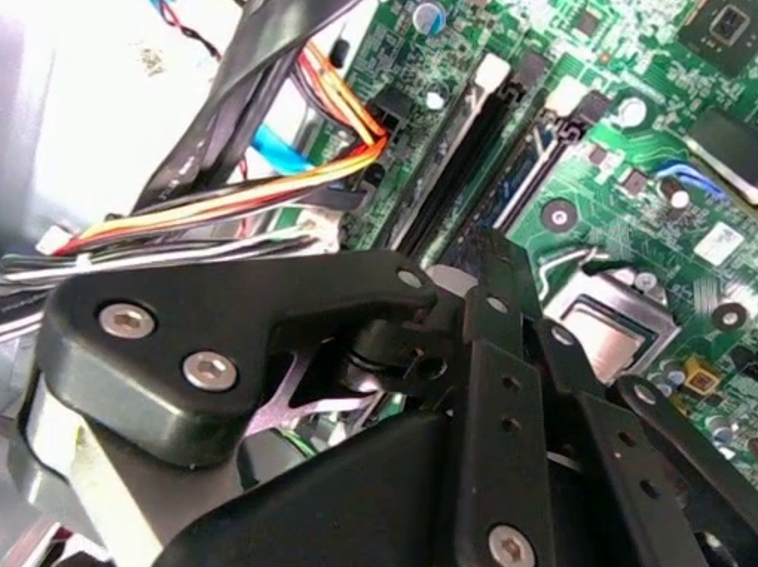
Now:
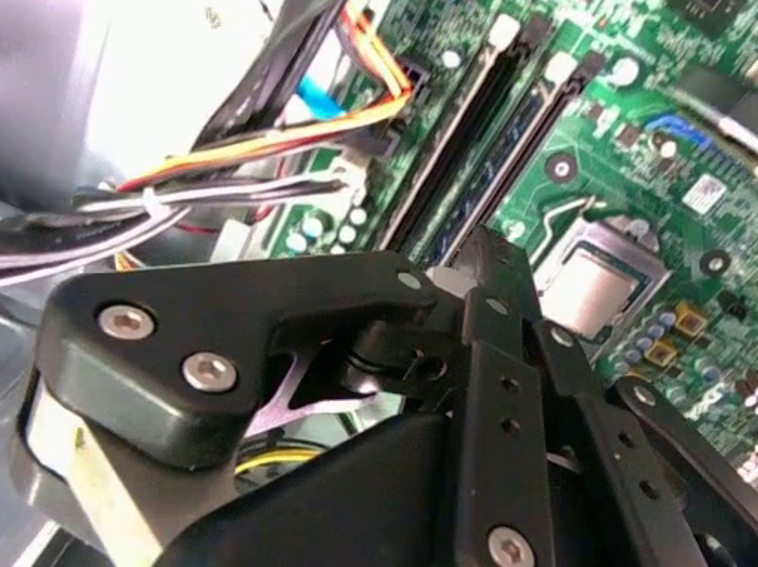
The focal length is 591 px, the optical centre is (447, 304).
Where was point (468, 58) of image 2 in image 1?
[454, 98]
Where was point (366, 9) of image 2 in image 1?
[338, 41]
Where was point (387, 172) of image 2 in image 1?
[364, 220]
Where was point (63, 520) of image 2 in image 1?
on the gripper
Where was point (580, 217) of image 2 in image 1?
[580, 270]
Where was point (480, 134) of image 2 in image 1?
[469, 178]
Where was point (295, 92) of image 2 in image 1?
[250, 146]
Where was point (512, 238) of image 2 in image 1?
hidden
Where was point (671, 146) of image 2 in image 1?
[682, 196]
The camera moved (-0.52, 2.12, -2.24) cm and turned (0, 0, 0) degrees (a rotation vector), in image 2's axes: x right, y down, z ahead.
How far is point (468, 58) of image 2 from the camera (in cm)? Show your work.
Match in image 1: (454, 98)
Lens distortion: small
Without the rotation = (454, 98) rotated by (0, 0, 0) degrees = (454, 98)
Disparity in y = 98 - 58 = 40 px
Pixels from centre = 98 - 304 = -206 px
Depth = (focal length * move down - pixels from centre * move ahead) / disparity = (591 * 2.12 - (-206) * (-2.24)) / 40 = (1252.92 - 461.44) / 40 = 791.48 / 40 = 19.8 cm
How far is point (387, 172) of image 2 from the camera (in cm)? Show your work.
Match in image 1: (364, 220)
Lens distortion: small
Without the rotation = (364, 220) rotated by (0, 0, 0) degrees = (364, 220)
Disparity in y = 220 - 172 = 48 px
Pixels from centre = 220 - 304 = -84 px
Depth = (focal length * move down - pixels from centre * move ahead) / disparity = (591 * 2.12 - (-84) * (-2.24)) / 48 = (1252.92 - 188.16) / 48 = 1064.76 / 48 = 22.2 cm
